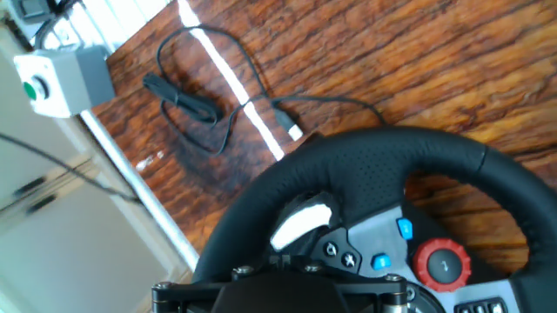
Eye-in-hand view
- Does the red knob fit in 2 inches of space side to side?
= Yes.
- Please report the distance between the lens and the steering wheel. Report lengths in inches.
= 10.1
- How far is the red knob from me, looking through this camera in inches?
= 10.1
